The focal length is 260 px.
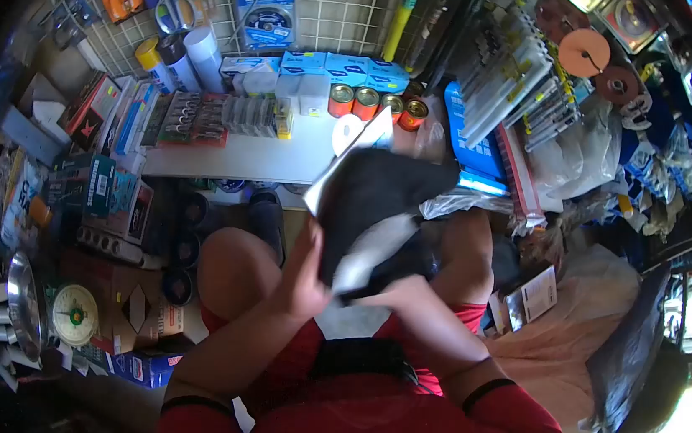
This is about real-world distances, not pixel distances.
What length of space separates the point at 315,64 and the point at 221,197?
0.52 meters

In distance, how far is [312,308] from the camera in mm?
248

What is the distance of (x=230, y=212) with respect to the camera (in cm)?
76.3

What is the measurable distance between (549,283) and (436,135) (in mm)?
550

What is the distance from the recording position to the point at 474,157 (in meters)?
0.53

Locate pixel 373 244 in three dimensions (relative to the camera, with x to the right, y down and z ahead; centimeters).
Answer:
(2.2, 2.2, 20.6)

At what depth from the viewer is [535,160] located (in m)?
0.52

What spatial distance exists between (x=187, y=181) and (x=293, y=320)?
0.66 metres

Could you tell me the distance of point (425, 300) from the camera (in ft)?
1.02

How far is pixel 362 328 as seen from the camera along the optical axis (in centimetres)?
83.3

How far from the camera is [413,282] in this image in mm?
311

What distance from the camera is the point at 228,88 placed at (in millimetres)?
516

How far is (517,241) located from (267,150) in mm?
779

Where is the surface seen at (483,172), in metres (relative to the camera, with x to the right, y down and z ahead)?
(0.318, -0.104, 0.532)

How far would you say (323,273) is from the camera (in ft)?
0.74

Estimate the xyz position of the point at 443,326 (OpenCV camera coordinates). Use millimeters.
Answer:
(131, 150, 312)

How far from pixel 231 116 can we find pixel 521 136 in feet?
2.36
